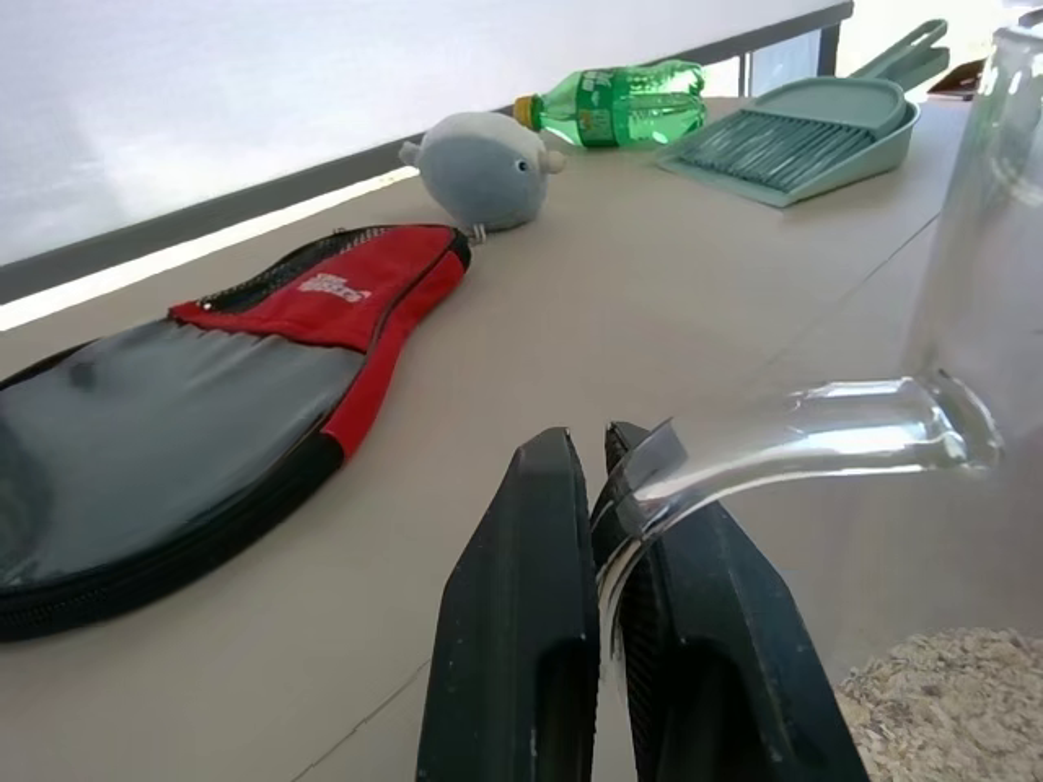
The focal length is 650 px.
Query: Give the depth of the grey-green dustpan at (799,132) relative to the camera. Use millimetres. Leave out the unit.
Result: 442
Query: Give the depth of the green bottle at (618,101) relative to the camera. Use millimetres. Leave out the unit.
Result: 529
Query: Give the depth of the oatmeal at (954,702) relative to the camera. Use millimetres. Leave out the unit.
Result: 126
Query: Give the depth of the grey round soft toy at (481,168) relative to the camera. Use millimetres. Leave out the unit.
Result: 395
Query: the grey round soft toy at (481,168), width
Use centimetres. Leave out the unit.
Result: 8.3
